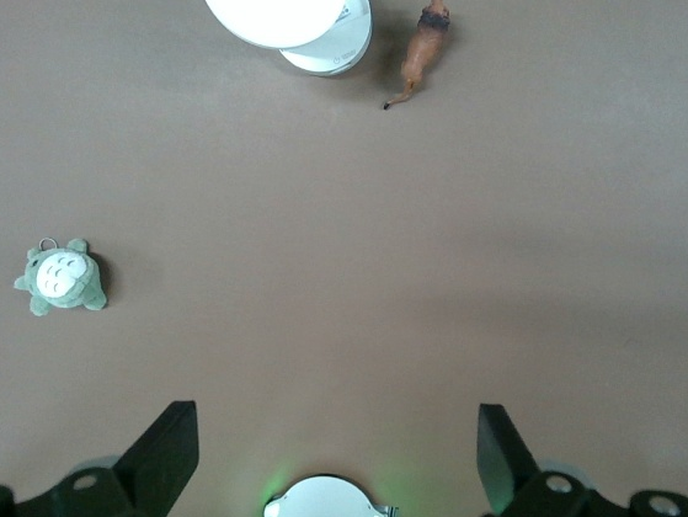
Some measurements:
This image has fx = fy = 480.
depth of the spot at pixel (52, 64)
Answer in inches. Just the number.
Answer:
24.1
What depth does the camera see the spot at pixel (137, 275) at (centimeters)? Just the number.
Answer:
67.2
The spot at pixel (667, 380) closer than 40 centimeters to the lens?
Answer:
no
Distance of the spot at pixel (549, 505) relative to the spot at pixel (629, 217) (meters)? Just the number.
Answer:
0.600
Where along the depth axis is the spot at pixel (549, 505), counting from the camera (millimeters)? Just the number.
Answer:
96
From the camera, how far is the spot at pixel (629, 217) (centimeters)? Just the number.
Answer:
59.0
